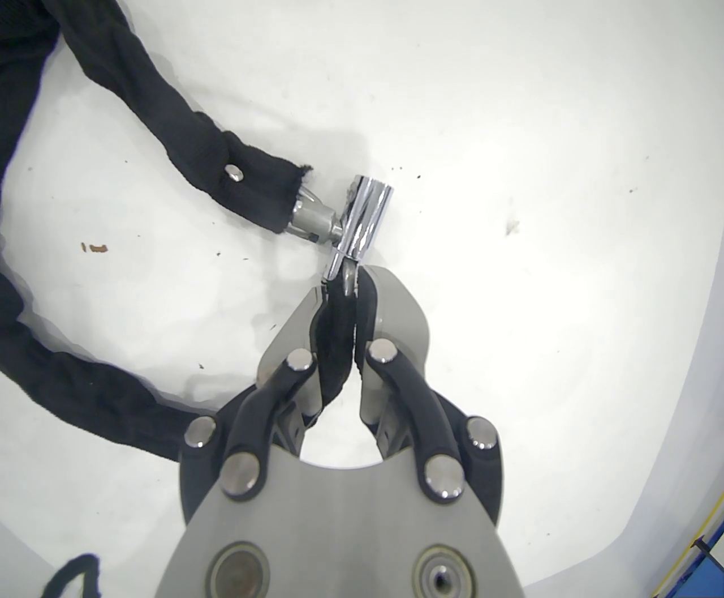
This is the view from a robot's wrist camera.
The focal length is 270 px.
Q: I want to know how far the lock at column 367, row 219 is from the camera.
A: 11.2 cm
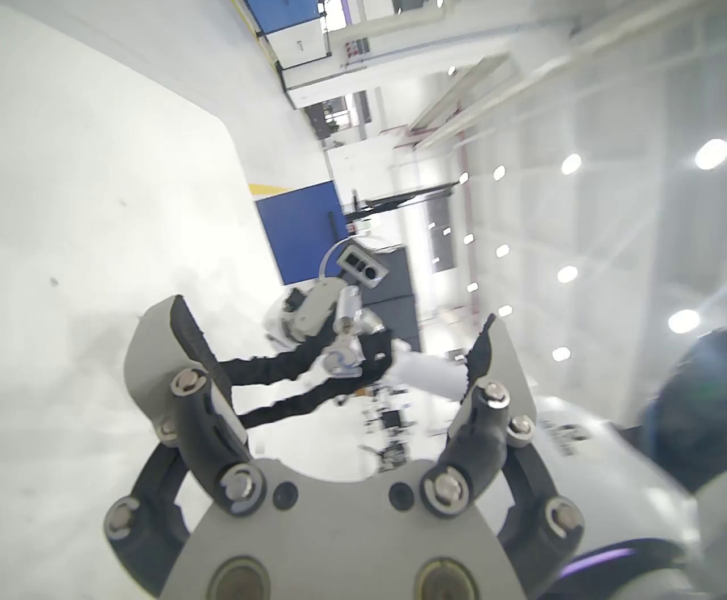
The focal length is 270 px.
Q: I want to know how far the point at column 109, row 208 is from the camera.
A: 27.2 cm
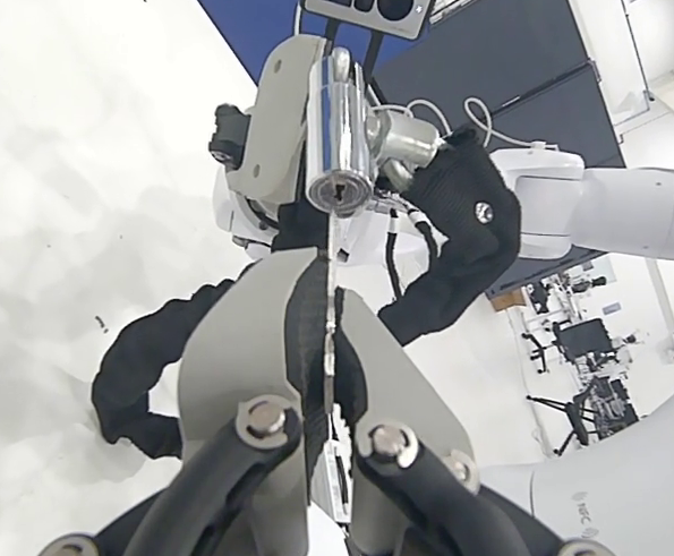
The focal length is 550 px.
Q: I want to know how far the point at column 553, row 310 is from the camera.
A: 548.7 cm
